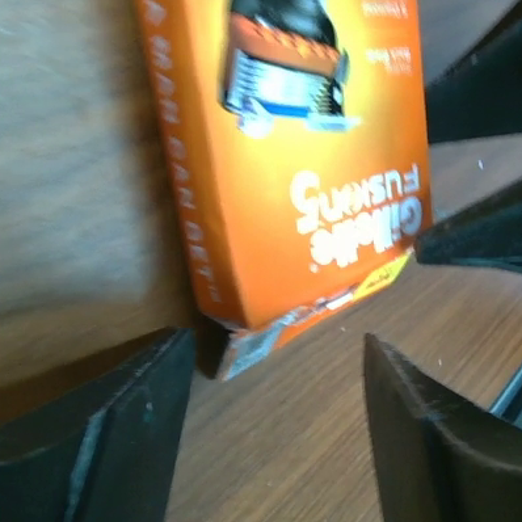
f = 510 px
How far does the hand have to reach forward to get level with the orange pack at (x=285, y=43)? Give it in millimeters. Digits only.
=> 57
